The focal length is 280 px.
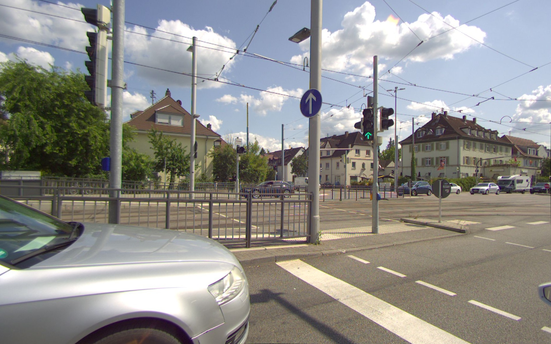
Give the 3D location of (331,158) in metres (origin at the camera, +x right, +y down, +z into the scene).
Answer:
(13.21, -3.75, 69.77)

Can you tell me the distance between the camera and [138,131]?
29.3m

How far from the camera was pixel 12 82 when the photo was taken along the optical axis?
19.1 metres

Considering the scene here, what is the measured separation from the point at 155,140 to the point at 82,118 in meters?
5.84

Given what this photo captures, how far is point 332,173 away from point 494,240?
62.7 metres

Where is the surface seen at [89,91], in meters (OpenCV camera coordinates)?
(-3.42, -1.45, 5.13)

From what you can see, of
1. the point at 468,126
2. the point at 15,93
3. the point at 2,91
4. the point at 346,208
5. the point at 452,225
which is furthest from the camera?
the point at 468,126

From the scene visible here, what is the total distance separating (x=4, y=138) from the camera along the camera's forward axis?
1951cm

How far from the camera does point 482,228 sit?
27.3 feet

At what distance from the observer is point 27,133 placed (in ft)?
68.1

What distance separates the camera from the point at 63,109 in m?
21.7

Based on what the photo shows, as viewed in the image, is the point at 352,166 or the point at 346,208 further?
the point at 352,166

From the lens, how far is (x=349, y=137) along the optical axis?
68.8 m

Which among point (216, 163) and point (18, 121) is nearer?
point (18, 121)

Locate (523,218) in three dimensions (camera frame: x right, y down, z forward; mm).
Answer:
(9282, 1616, 10654)

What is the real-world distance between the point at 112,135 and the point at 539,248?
343 inches

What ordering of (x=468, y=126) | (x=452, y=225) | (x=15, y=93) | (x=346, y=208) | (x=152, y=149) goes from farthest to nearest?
(x=468, y=126), (x=152, y=149), (x=15, y=93), (x=346, y=208), (x=452, y=225)

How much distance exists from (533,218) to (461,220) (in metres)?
3.64

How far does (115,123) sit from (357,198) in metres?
17.1

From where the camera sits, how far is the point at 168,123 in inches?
1223

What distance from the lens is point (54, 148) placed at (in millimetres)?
20672

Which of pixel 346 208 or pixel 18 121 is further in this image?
pixel 18 121

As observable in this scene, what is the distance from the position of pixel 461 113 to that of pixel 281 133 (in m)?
55.2
